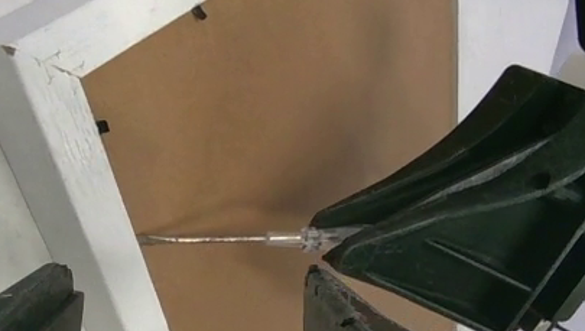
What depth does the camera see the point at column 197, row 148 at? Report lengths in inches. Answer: 9.1 inches
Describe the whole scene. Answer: A dark green gripper holds a thin screwdriver over a flat brown panel with a white frame around it. Small black tabs stick out from the frame's inner edge, and the white paint is cracked near one corner. Dark finger tips also show along the bottom of the view.
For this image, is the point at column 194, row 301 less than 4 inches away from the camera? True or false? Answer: false
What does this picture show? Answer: It shows a gripper holding a screwdriver with its tip near the edge of a white frame that surrounds a brown panel.
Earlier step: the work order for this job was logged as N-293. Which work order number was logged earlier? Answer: The work order was logged as N-293.
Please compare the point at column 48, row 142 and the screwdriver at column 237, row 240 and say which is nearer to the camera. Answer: the point at column 48, row 142
